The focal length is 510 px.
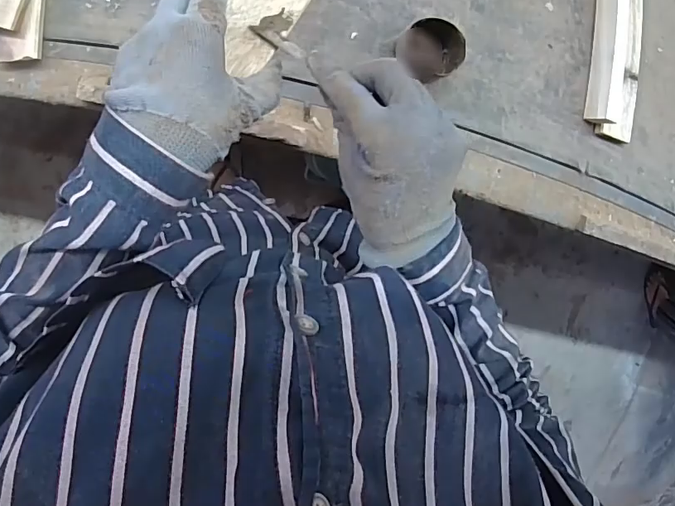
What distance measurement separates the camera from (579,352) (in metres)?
1.541

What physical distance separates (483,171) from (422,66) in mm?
126

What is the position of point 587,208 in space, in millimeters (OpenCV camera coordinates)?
(293, -50, 537)

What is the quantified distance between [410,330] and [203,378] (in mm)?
99

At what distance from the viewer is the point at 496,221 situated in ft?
4.553

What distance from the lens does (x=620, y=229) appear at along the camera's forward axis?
54.0 cm

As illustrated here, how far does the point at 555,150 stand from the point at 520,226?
93.0 centimetres

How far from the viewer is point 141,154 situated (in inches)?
9.21

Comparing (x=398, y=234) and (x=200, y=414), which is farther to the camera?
(x=398, y=234)

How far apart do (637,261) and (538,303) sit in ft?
1.358

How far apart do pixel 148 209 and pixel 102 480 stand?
141 mm

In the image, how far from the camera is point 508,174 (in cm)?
51.4

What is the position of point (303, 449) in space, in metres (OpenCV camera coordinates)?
(-0.010, 0.069, 0.171)

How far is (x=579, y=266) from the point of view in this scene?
1458 mm

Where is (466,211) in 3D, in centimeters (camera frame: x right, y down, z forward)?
(36.5, -11.4, 139.6)

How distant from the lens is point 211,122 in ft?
0.814

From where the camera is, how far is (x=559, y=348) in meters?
1.516

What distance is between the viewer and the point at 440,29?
1.376 feet

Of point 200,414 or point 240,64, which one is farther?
point 240,64

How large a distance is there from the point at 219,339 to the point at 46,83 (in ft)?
1.223
